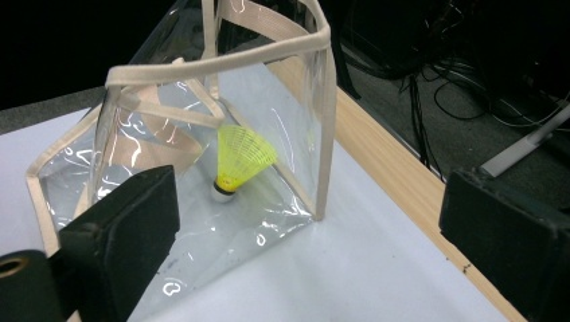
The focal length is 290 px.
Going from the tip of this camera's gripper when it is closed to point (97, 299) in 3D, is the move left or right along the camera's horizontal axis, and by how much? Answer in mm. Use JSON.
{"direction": "left", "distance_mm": 47}

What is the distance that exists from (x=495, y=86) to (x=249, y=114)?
1491mm

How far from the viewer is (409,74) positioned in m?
1.56

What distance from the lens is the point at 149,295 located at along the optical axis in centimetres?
26.4

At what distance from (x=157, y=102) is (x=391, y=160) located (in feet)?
1.01

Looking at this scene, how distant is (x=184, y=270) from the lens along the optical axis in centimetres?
28.0

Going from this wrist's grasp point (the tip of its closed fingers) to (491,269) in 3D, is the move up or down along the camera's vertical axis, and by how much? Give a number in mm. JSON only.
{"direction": "down", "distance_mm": 21}

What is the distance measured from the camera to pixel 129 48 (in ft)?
3.08

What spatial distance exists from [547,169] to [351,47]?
1087mm

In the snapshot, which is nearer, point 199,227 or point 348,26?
point 199,227

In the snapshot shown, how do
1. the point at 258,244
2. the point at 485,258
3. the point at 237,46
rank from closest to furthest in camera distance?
the point at 485,258
the point at 258,244
the point at 237,46

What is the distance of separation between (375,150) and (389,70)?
4.209 feet

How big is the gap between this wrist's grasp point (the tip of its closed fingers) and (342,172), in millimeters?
263

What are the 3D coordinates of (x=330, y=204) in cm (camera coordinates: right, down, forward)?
(5.3, 5.1, 33.8)

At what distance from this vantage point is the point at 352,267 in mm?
297

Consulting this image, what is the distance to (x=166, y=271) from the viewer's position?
277 mm

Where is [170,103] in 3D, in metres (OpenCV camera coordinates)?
(-0.119, -0.059, 0.302)

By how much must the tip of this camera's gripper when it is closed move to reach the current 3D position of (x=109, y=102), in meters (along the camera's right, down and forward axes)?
(-0.116, -0.042, 0.066)

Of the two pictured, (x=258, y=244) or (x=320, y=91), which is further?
(x=258, y=244)

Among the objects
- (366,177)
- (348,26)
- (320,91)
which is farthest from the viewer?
(348,26)

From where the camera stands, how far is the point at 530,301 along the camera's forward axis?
0.06 metres

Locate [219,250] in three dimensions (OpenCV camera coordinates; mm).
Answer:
(-65, 91, 295)

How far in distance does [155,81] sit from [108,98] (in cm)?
4.1

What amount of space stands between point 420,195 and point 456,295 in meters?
0.13

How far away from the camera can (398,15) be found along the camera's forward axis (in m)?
1.40

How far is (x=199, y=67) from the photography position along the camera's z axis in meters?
0.16
